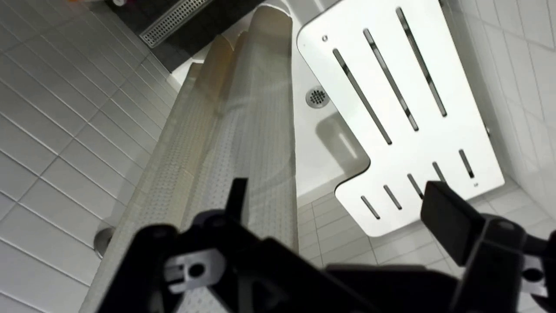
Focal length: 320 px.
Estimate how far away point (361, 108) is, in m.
0.973
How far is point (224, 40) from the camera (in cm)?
123.4
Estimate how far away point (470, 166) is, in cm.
108.5
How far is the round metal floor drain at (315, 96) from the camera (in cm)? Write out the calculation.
Actual size ≈ 10.2 cm
Opposite edges: (312, 88), (321, 107)
Size in the image = √((321 - 312)² + (107 - 88)²) = 21 px
Depth = focal length · actual size / size in the image = 320 · 10.2 / 21 = 155.4 cm
